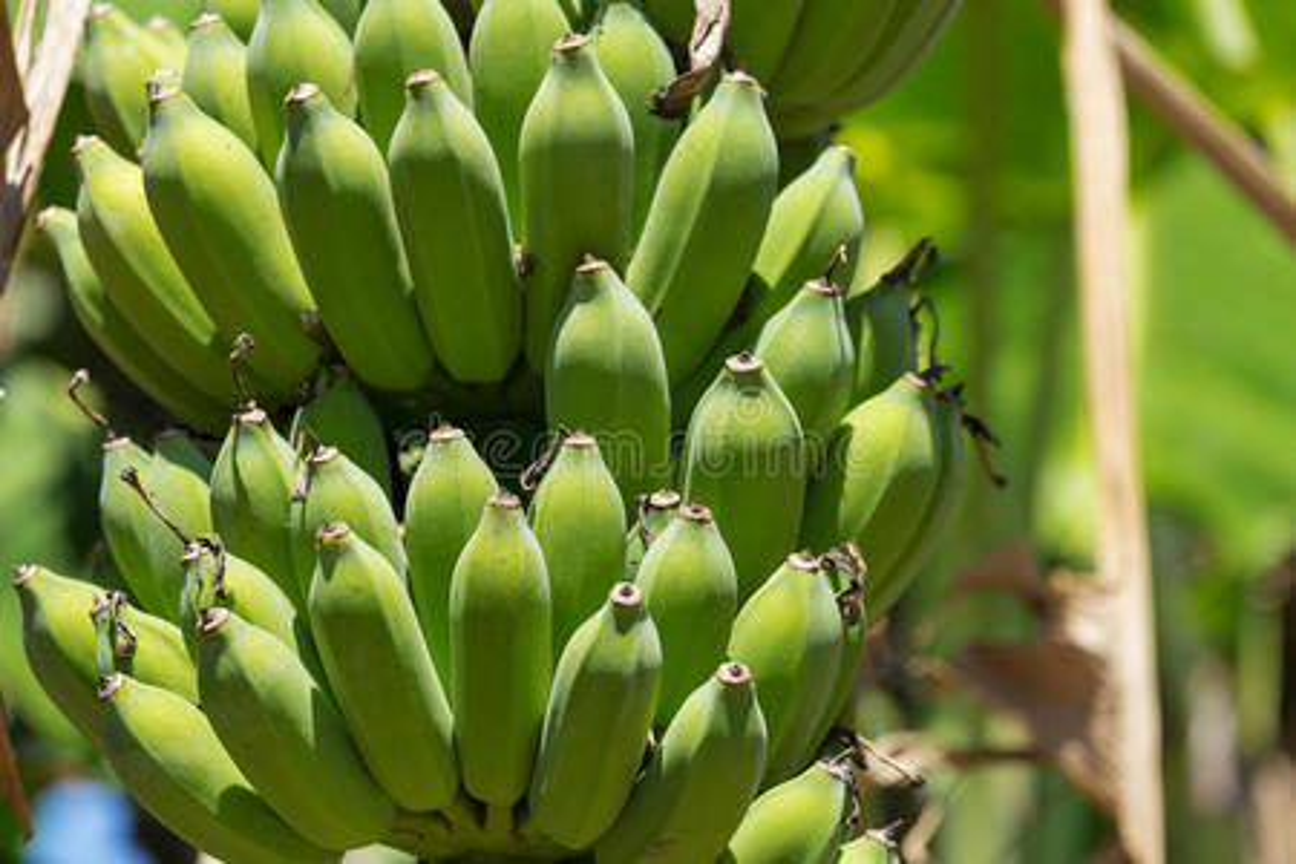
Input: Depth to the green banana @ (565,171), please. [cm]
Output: 94.4cm
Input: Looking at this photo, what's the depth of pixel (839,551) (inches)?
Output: 37.2in
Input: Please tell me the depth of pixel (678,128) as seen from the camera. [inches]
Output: 39.1in
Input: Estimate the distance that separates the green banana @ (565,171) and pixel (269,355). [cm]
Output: 12.6cm
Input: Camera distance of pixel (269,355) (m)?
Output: 0.984m
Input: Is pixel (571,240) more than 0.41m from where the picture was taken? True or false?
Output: true
